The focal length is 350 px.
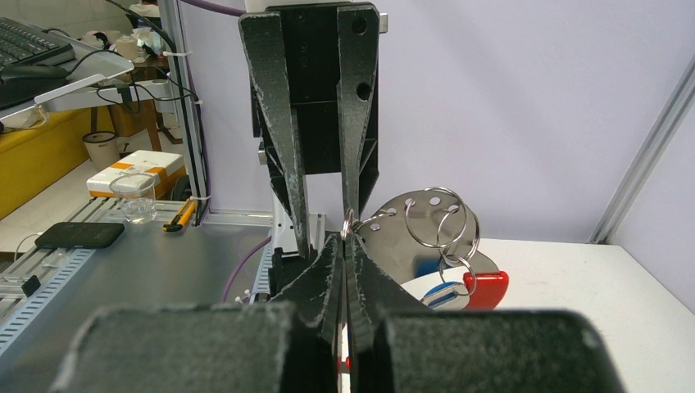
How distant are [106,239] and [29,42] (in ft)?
1.244

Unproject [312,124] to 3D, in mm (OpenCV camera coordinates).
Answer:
(-22, -46, 218)

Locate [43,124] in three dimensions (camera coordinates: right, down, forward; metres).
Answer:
(-1.902, -0.467, 2.188)

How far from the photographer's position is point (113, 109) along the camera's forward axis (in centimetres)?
271.6

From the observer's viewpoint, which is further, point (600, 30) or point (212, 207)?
point (212, 207)

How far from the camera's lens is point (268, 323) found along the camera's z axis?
3.3cm

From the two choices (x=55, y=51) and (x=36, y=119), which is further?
(x=36, y=119)

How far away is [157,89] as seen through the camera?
659 millimetres

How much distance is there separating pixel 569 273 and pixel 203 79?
2.838 ft

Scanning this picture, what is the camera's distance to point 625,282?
75.1cm

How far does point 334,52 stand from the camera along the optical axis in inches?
7.73

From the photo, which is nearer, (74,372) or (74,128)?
(74,372)

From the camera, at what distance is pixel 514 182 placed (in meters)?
0.823

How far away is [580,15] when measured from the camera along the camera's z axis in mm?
642

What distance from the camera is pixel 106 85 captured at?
630 millimetres

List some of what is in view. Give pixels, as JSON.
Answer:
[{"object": "keyring", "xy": [347, 219]}]

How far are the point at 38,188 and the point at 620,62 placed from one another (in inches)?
114.57

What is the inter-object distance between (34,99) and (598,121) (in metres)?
0.965
